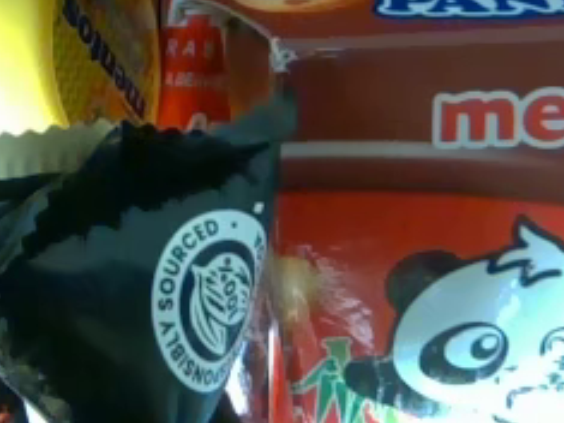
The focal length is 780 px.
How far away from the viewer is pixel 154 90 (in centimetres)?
14.1

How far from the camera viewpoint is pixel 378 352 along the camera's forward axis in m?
0.098

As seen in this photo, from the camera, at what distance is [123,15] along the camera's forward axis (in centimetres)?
13.0

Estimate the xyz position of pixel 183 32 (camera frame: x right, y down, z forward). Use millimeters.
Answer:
(-18, -32, 139)

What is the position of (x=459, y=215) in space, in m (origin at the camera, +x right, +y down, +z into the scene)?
(0.019, 0.000, 0.090)

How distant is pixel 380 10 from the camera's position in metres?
0.088

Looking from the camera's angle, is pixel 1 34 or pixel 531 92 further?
pixel 1 34

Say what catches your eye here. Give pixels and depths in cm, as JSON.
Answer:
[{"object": "dark packet", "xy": [159, 296], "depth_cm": 7.1}, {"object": "Hello Panda box", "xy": [541, 277], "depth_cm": 9.3}]

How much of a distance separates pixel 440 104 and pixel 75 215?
40 mm

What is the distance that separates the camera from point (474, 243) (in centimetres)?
9.2

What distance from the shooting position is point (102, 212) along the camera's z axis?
2.82 inches

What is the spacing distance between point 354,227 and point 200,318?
2.5 cm

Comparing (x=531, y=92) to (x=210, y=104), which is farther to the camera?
(x=210, y=104)

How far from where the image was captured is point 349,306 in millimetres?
96

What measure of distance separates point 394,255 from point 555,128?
0.022 m

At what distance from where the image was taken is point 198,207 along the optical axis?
7.4 centimetres

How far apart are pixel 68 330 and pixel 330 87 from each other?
0.124 ft

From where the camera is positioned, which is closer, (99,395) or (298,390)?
(99,395)
